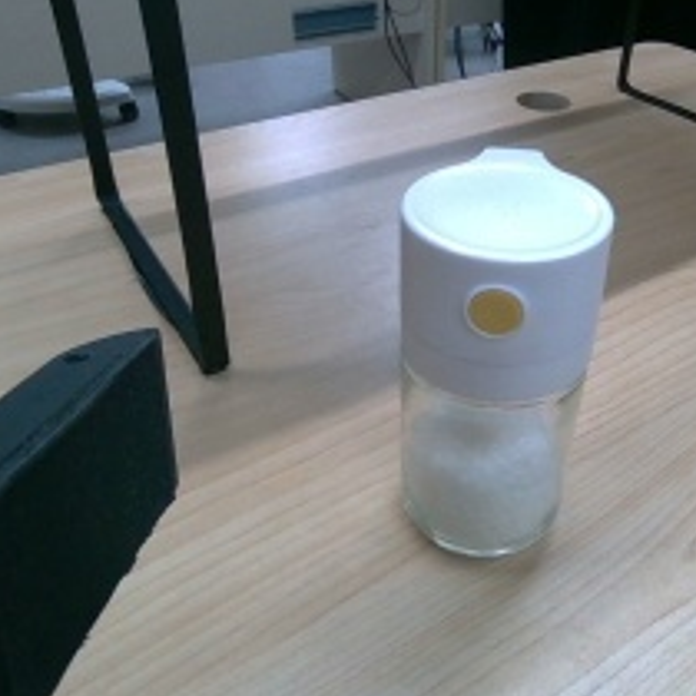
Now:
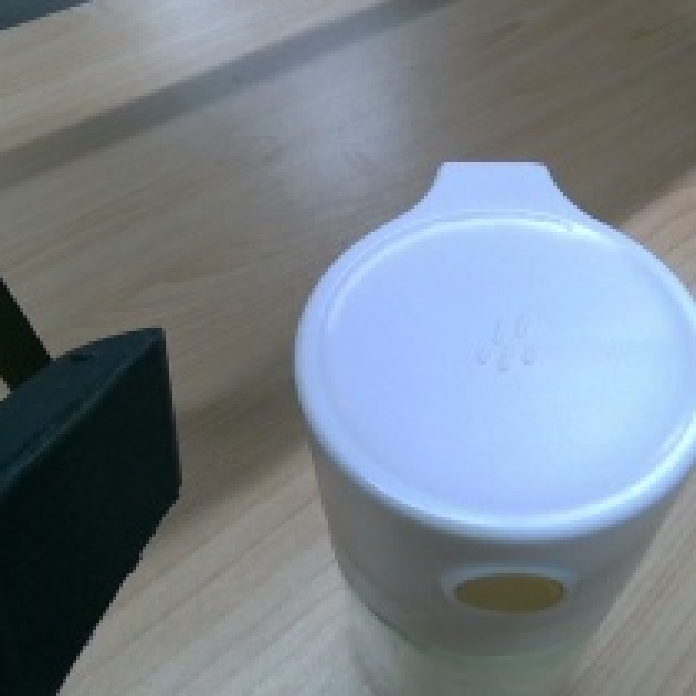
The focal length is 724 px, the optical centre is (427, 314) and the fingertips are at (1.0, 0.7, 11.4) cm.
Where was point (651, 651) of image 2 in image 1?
[616, 537]
